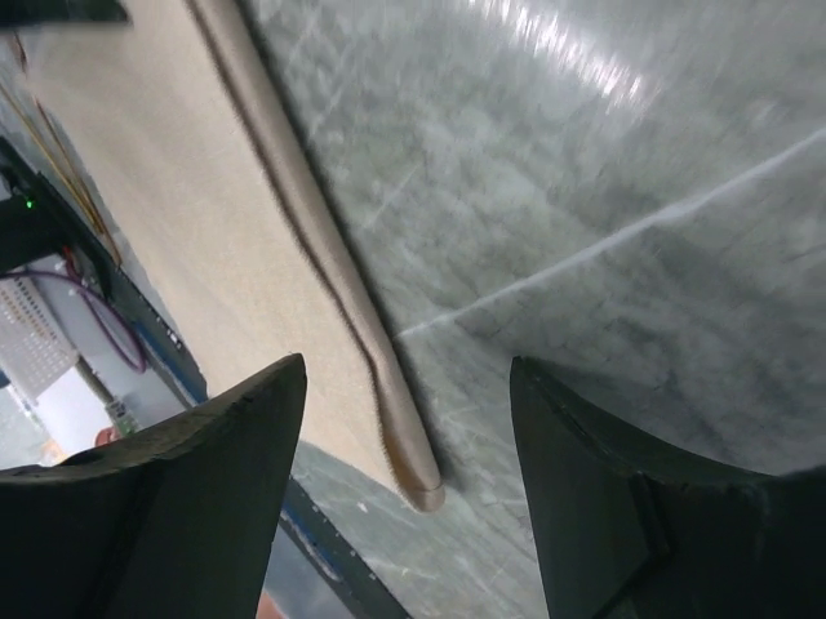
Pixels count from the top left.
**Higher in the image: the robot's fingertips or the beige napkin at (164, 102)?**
The beige napkin at (164, 102).

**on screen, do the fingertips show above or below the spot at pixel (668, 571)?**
Above.

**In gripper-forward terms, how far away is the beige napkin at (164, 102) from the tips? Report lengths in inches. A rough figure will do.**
5 inches.

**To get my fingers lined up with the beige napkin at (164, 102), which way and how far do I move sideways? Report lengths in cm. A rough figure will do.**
11 centimetres left.

